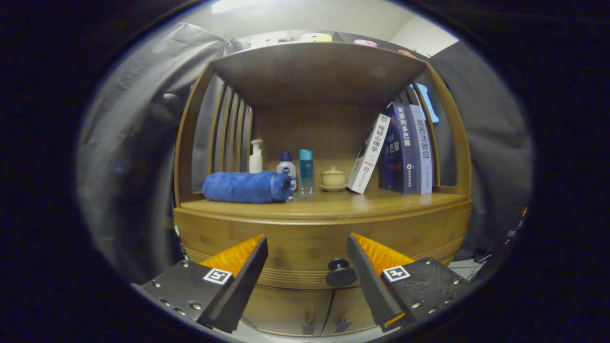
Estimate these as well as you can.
(1) please estimate depth for the rolled blue towel seen at x=245, y=186
(1) 25.7 centimetres
(2) 9.4 centimetres
(3) 15.5 centimetres
(4) 5.7 centimetres
Solution: (1) 25.7 centimetres
(2) The white pump bottle seen at x=256, y=157 or the spot at pixel x=213, y=110, farther from camera?
(1) the spot at pixel x=213, y=110
(2) the white pump bottle seen at x=256, y=157
Solution: (1) the spot at pixel x=213, y=110
(3) What's the z-distance of the blue cap seen at x=286, y=156 from the camera?
(1) 48.9 centimetres
(2) 34.2 centimetres
(3) 23.8 centimetres
Solution: (1) 48.9 centimetres
(4) Give me the range from the camera to the spot at pixel x=296, y=126.
(1) 30.2 centimetres
(2) 16.3 centimetres
(3) 55.9 centimetres
(4) 103.6 centimetres
Solution: (3) 55.9 centimetres
(5) How much distance separates the camera from the spot at pixel x=242, y=260?
(1) 9.4 centimetres
(2) 5.3 centimetres
Solution: (1) 9.4 centimetres
(6) Measure the straight-line distance from the blue cap seen at x=286, y=156 to the rolled blue towel seen at x=245, y=186.
(1) 37.7 centimetres
(2) 25.5 centimetres
Solution: (2) 25.5 centimetres
(7) The spot at pixel x=414, y=235 and the spot at pixel x=341, y=204: which is further from the camera?
(1) the spot at pixel x=414, y=235
(2) the spot at pixel x=341, y=204
Solution: (2) the spot at pixel x=341, y=204
(8) Taking depth into account, what's the distance between the white pump bottle seen at x=256, y=157 and the spot at pixel x=296, y=126?
(1) 39.1 centimetres
(2) 21.0 centimetres
Solution: (2) 21.0 centimetres
